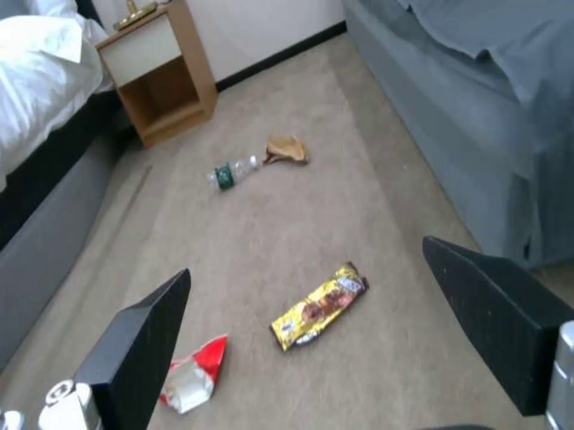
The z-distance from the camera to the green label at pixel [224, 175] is 99 cm.
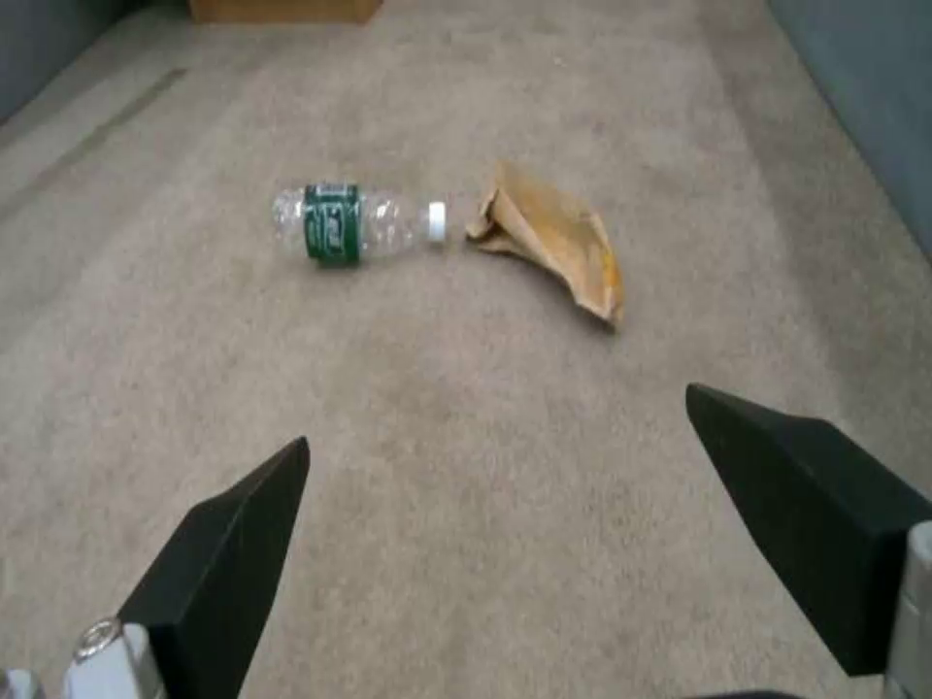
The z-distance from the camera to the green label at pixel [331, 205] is 47 cm.
